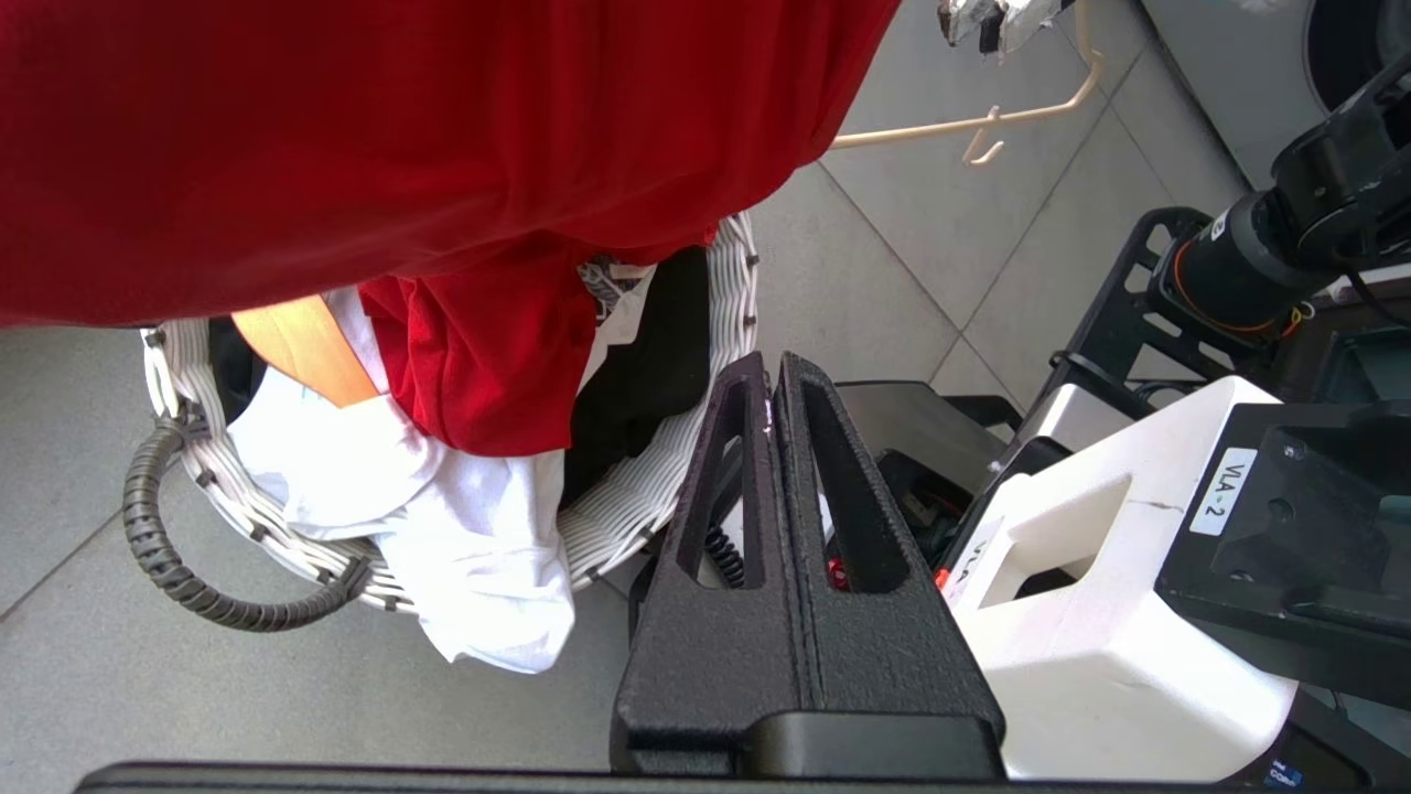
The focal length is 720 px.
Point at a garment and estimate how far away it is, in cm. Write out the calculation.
Pixel: (648, 382)
Endpoints: (579, 496), (709, 283)
Size in pixels = √((709 − 579)² + (496 − 283)²) = 250 px
Real size ≈ 18.2 cm
Distance = focal length × real size / size in pixels = 720 × 18.2 / 250 = 52.4 cm
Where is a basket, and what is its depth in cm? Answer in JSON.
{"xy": [610, 522], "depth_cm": 50.2}
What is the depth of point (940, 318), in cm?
107.7
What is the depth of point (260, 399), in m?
0.403
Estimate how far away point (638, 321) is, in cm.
47.1
